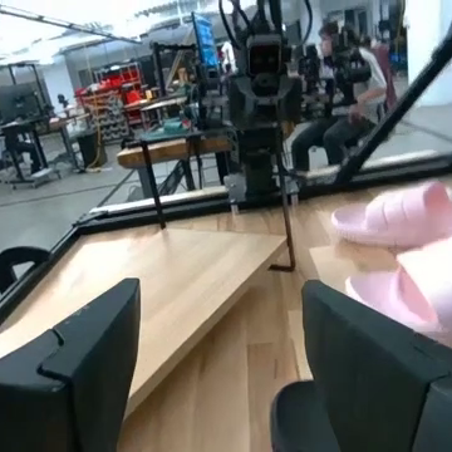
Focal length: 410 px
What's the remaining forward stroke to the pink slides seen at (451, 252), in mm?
221
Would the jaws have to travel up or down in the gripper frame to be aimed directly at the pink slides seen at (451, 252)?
down
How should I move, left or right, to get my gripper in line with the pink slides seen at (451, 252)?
right
